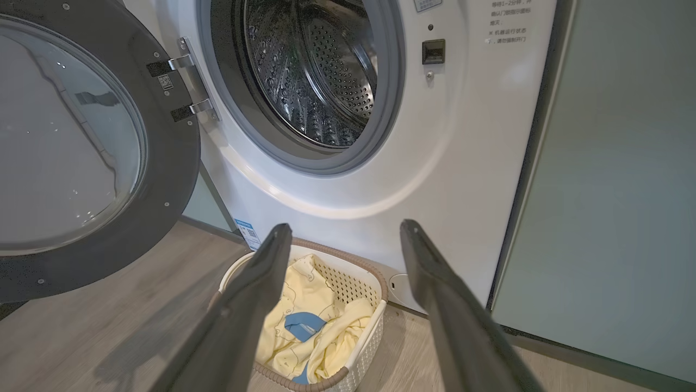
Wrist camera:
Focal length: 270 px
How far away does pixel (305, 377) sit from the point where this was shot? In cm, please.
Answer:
42.0 cm.
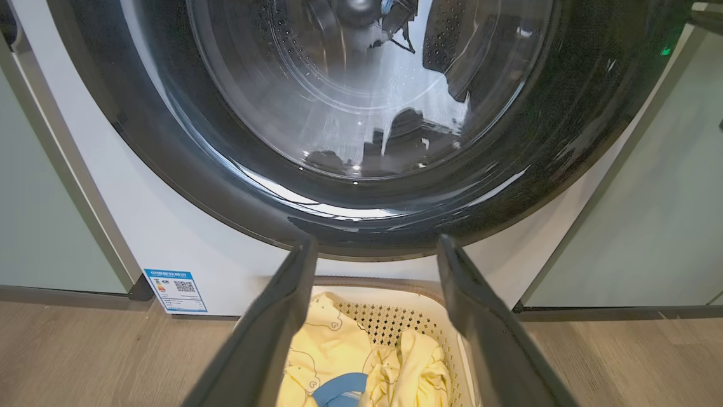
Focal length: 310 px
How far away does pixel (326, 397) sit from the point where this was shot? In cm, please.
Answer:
41.9 cm.
